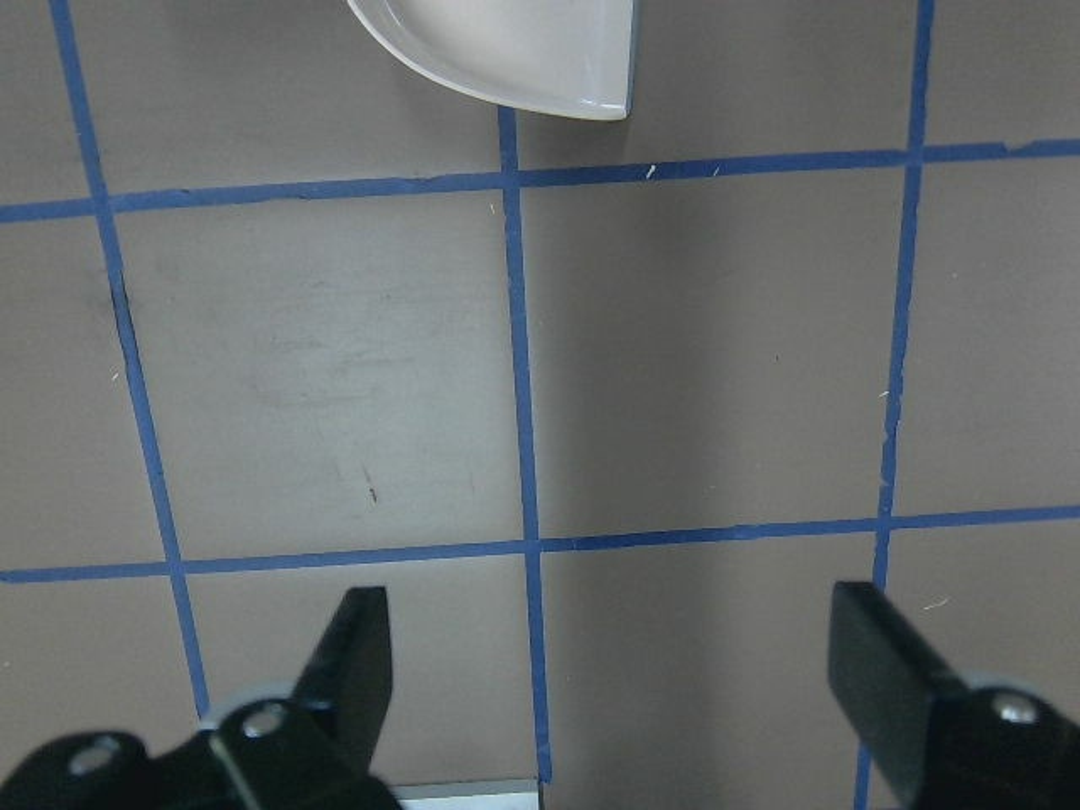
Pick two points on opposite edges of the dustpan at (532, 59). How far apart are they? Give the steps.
Actual size ~ 12.8 cm
Opposite edges: (400, 59), (631, 59)
Size in the image = 631 - 400 = 231 px
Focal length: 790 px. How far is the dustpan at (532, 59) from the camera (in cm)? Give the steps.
Depth = focal length * actual size / size in the image = 790 * 12.8 / 231 = 43.8 cm
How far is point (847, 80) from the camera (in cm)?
45.1
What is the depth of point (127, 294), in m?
0.47
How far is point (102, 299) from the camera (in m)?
0.47
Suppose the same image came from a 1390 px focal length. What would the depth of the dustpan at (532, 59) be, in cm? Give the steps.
Depth = focal length * actual size / size in the image = 1390 * 12.8 / 231 = 77.0 cm
